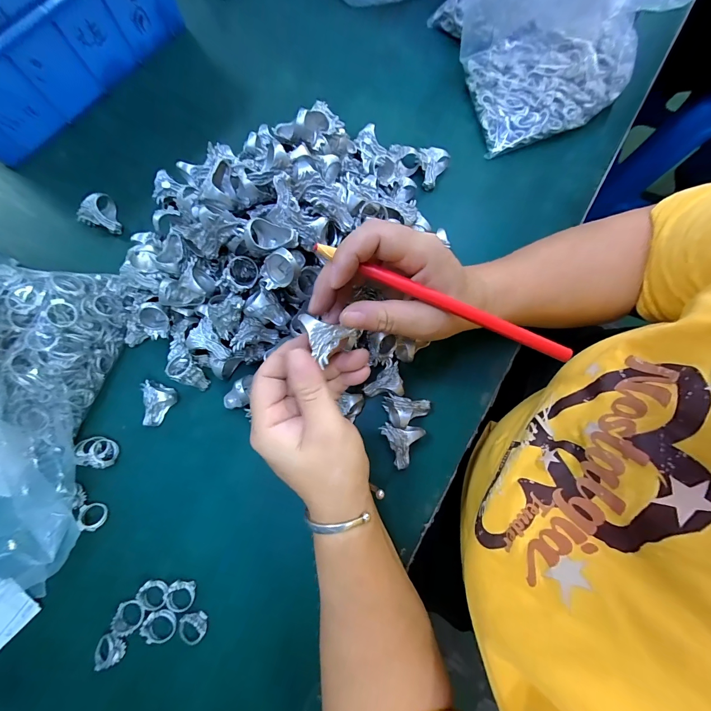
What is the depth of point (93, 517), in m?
0.271
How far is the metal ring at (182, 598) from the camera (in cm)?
26.1
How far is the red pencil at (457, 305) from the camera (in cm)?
20.4
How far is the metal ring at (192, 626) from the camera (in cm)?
25.6
